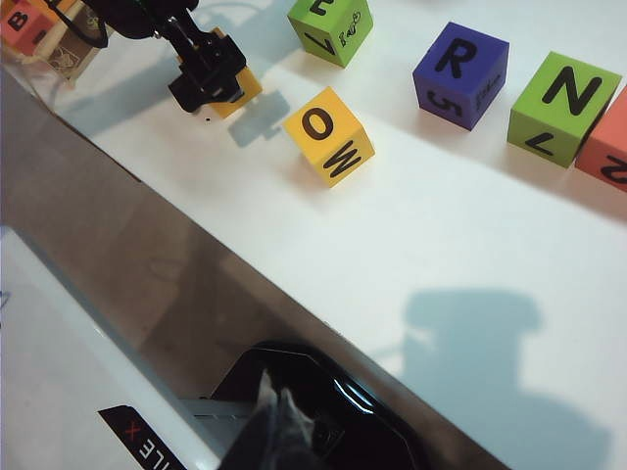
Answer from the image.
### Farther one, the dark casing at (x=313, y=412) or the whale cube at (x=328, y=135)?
Given the dark casing at (x=313, y=412) and the whale cube at (x=328, y=135), the farther one from the lens is the dark casing.

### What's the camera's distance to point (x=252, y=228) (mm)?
From the viewpoint of this photo, point (x=252, y=228) is 412 millimeters away.

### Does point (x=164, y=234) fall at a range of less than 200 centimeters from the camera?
yes

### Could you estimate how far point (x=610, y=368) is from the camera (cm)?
The estimated depth of point (x=610, y=368) from the camera is 29.7 centimeters.

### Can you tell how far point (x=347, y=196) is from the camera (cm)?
From where the picture was taken, point (x=347, y=196) is about 39.0 centimeters away.

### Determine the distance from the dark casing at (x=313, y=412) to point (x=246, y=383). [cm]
distance from the dark casing at (x=313, y=412) to point (x=246, y=383) is roughly 17.2 centimeters

